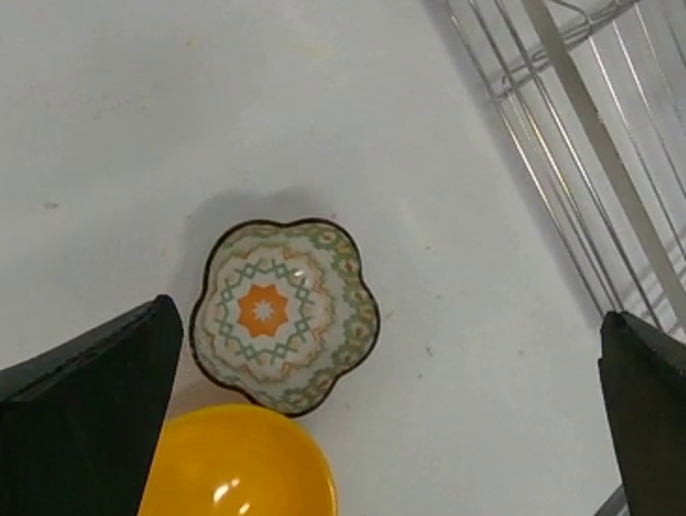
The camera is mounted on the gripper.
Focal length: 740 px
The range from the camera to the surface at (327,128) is 0.420 m.
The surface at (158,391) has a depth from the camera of 0.143 m.
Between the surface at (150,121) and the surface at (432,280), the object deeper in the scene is the surface at (432,280).
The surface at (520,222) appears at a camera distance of 0.485 m.
